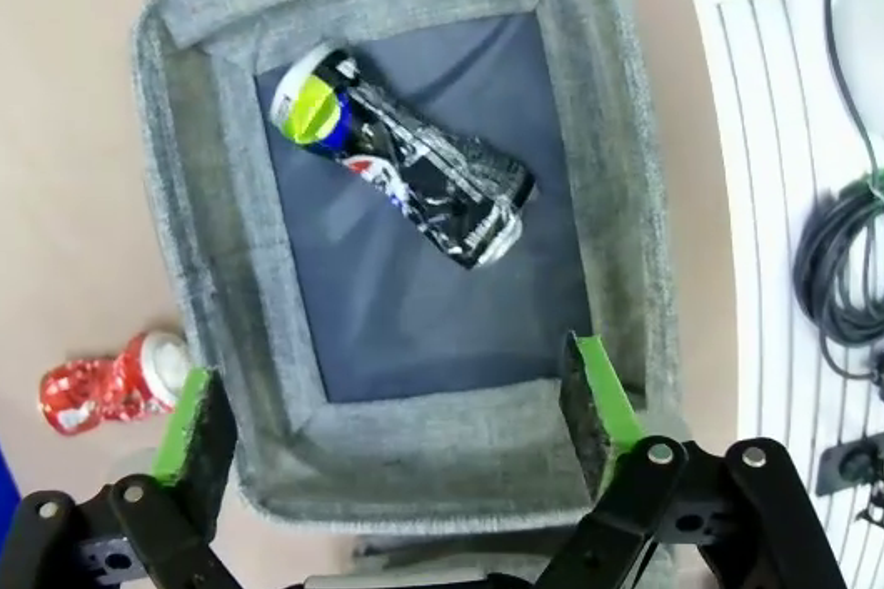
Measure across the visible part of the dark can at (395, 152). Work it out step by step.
Actual span ≈ 13.2 cm
Edge pixels: (281, 80), (520, 232)
Span in pixels = √((520 − 281)² + (232 − 80)²) = 283 px
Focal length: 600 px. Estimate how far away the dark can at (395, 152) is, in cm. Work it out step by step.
Distance = focal length × actual span ÷ span in pixels = 600 × 13.2 ÷ 283 = 28.0 cm
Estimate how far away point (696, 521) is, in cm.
9.2
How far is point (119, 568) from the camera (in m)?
0.10
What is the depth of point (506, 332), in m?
0.32
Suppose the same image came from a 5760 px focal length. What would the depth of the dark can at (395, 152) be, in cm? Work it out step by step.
Distance = focal length × actual span ÷ span in pixels = 5760 × 13.2 ÷ 283 = 268.7 cm
